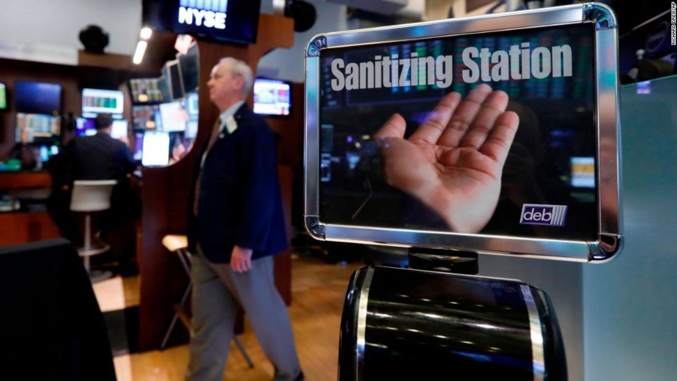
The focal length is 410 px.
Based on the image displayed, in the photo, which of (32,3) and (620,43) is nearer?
(620,43)

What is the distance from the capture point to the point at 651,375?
0.90 meters

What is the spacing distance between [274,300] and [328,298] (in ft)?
5.19

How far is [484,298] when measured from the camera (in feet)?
2.11

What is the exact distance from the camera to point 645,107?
0.93m

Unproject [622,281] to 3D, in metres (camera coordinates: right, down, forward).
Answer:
(0.66, 0.21, 0.95)

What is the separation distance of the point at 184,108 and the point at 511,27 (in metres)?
3.66

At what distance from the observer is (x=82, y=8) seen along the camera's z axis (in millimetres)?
5570

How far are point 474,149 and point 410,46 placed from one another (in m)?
0.21

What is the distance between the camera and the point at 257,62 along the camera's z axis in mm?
2848

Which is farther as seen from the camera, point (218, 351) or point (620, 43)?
point (218, 351)

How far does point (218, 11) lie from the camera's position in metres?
2.51

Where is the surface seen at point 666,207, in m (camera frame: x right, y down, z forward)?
(0.71, 0.04, 0.88)

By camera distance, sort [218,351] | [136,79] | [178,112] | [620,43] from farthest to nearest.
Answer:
[136,79], [178,112], [218,351], [620,43]

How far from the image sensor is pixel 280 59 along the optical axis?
6516mm

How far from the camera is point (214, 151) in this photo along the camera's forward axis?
1799mm

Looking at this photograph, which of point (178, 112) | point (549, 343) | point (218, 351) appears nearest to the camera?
point (549, 343)

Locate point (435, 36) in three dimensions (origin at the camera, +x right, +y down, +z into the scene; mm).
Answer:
(159, -253, 672)

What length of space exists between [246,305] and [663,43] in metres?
1.72

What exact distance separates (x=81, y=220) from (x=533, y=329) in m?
4.84

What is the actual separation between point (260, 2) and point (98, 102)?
12.8ft

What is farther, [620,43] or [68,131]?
[68,131]

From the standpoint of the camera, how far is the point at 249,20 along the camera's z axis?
2.61 m
